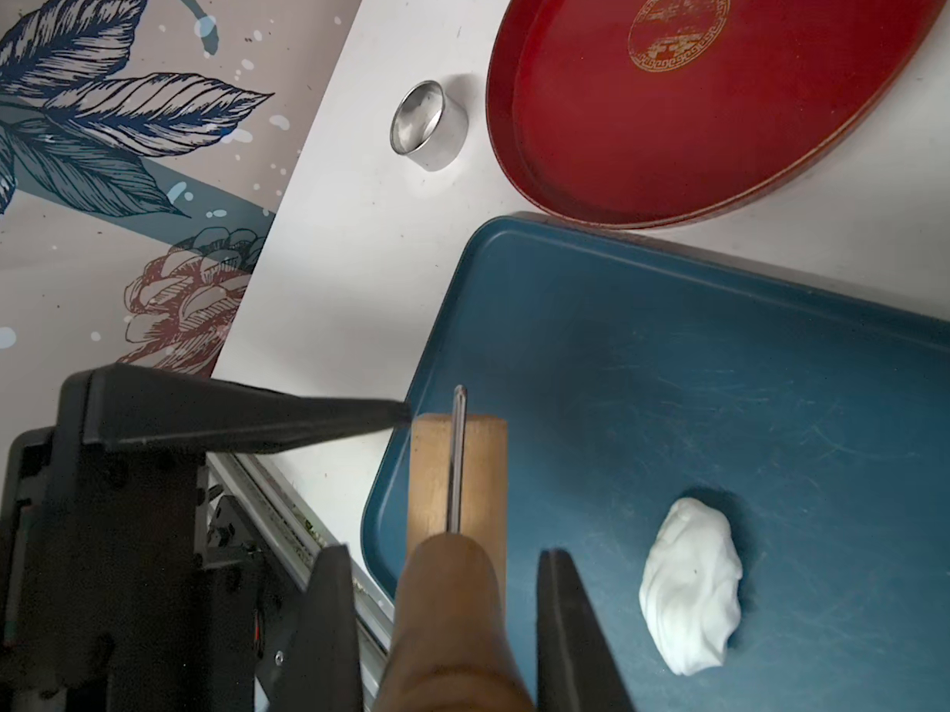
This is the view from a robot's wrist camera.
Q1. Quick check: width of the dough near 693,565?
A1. 0.044 m

